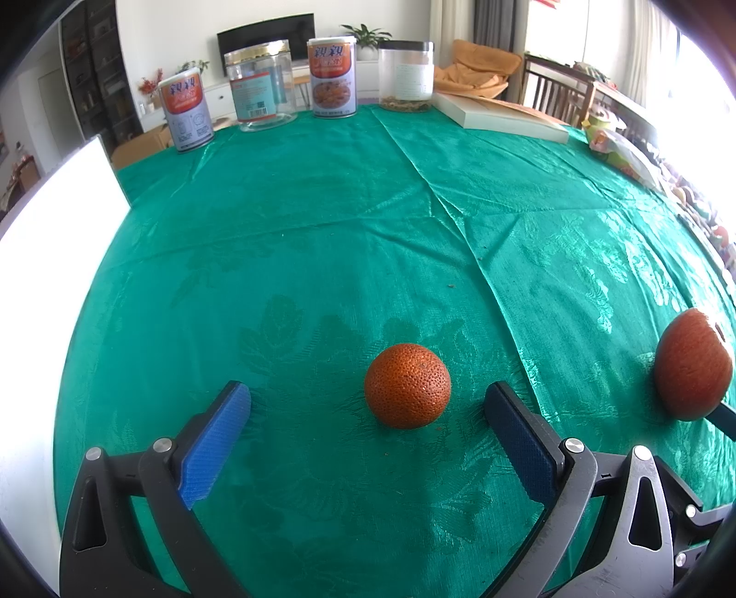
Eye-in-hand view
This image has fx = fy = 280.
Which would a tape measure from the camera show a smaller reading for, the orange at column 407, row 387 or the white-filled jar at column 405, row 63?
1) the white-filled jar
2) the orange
2)
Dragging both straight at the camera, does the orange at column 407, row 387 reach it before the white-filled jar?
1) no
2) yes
2)
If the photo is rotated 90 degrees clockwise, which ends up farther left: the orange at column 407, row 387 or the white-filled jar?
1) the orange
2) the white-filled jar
1)
